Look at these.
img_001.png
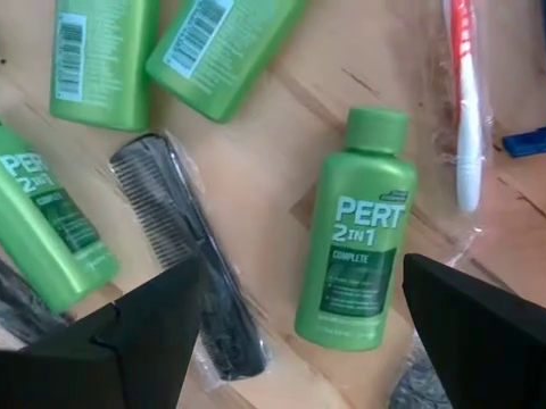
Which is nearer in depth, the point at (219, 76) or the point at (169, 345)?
The point at (169, 345).
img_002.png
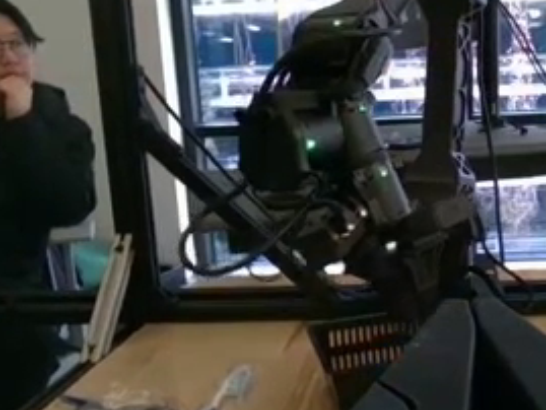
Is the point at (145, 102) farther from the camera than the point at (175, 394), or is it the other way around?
The point at (145, 102).
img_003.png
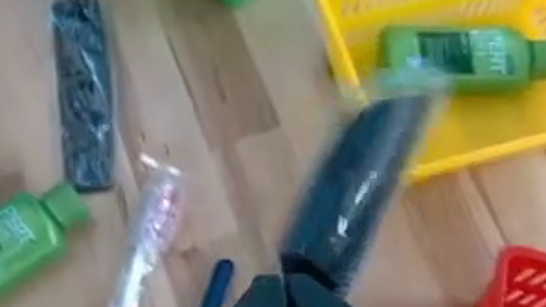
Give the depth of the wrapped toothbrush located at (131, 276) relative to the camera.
About 29.0cm.
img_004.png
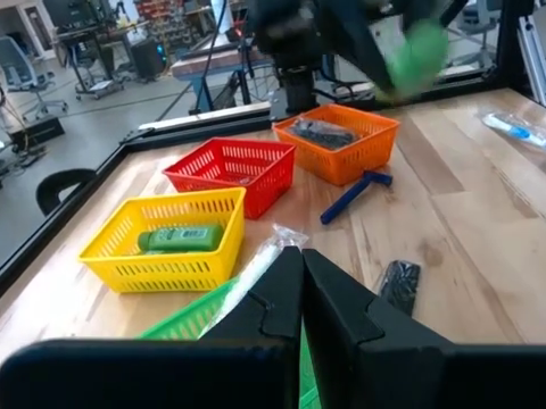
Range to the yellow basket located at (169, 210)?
About 43.3cm.
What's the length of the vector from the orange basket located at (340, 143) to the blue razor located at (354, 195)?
About 8.5cm.
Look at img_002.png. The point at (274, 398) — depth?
About 58.8cm.
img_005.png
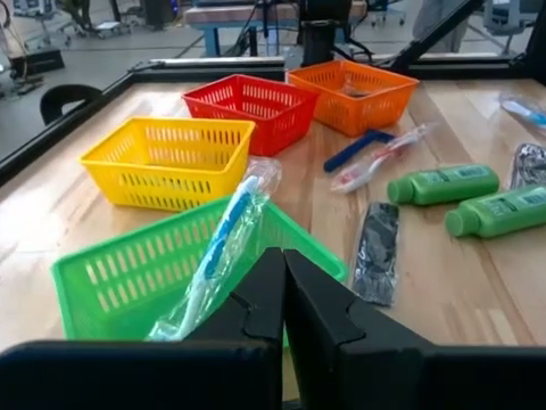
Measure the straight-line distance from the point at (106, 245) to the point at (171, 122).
About 21.6cm.
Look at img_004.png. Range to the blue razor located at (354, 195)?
About 44.5cm.
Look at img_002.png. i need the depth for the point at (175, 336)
About 77.1cm.
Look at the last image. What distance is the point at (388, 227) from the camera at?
About 33.6cm.
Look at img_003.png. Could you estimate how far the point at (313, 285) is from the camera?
About 9.9cm.
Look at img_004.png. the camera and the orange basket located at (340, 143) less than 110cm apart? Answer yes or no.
Yes.
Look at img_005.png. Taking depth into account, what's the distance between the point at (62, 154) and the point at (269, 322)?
About 51.6cm.
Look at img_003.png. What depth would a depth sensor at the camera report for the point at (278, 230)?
About 31.8cm.
